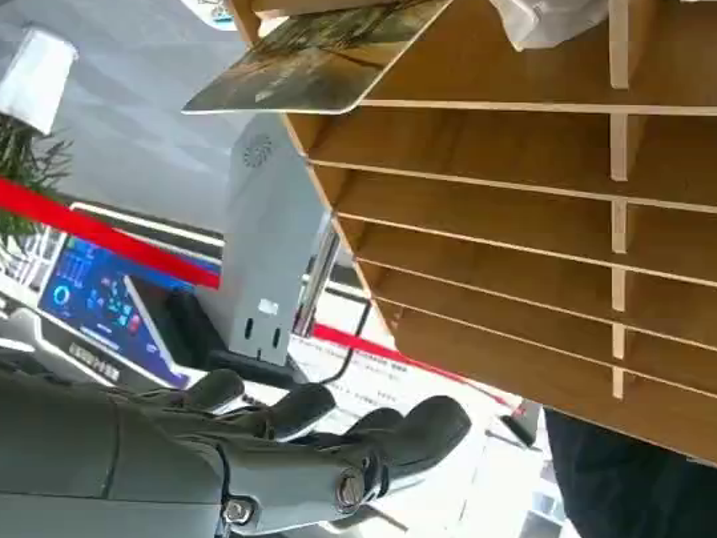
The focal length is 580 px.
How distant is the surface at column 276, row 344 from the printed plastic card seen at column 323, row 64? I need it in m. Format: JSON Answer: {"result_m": 1.293}
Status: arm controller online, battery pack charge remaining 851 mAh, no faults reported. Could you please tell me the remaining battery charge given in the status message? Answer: 851 mAh
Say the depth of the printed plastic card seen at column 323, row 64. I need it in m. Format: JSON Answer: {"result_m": 0.126}
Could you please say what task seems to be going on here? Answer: Possibly reaching for items on a shelf
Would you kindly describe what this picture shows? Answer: A dark robotic hand reaches in near a wooden shelf unit with several compartments, with a printed card-like panel at the top and a screen, red bands and a grey metal panel in the background.
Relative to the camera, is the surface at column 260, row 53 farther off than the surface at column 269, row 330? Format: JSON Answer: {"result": false}
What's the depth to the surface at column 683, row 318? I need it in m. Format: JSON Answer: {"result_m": 0.177}
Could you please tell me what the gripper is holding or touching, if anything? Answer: The dark robotic hand doesn't appear to be holding anything.
